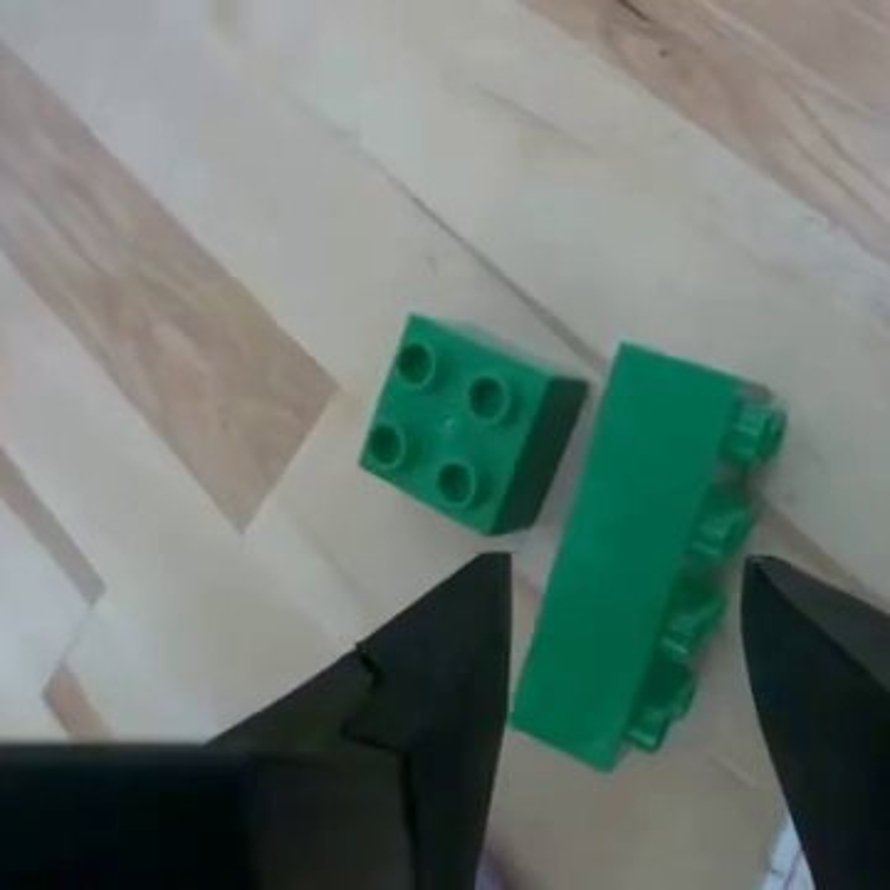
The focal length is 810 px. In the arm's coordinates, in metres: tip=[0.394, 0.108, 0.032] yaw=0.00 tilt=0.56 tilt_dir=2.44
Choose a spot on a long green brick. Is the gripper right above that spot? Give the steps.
Long green brick: pixel (644, 594)
Going straight down, the gripper lands at: (659, 571)
Offset right in the image ≈ -0.002 m
Offset up in the image ≈ -0.003 m
Image right, in the arm's axes = (cos(yaw), sin(yaw)) = (cos(0.00), sin(0.00)) = (1.000, 0.000)
Image up, in the arm's axes = (-sin(yaw), cos(yaw)) = (0.000, 1.000)
Move = offset right × image right + offset up × image up = -0.002 × (1.000, 0.000) + (-0.003) × (0.000, 1.000) = (-0.002, -0.003) m
Target = tip + move = (0.394, 0.108) + (-0.002, -0.003) = (0.392, 0.105) m
Distance to move = √((-0.002)² + (-0.003)²) = 0.004 m
Lined up (within 0.02 m)? 0.004 < 0.02, so yes
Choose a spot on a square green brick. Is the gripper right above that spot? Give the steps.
Square green brick: pixel (468, 426)
Going straight down, the gripper lands at: (659, 571)
Offset right in the image ≈ -0.039 m
Offset up in the image ≈ 0.022 m
Image right, in the arm's axes = (cos(yaw), sin(yaw)) = (cos(0.00), sin(0.00)) = (1.000, 0.000)
Image up, in the arm's axes = (-sin(yaw), cos(yaw)) = (0.000, 1.000)
Move = offset right × image right + offset up × image up = -0.039 × (1.000, 0.000) + 0.022 × (0.000, 1.000) = (-0.039, 0.022) m
Target = tip + move = (0.394, 0.108) + (-0.039, 0.022) = (0.355, 0.130) m
Distance to move = √((-0.039)² + 0.022²) = 0.045 m
Lined up (within 0.02 m)? 0.045 ≥ 0.02, so no
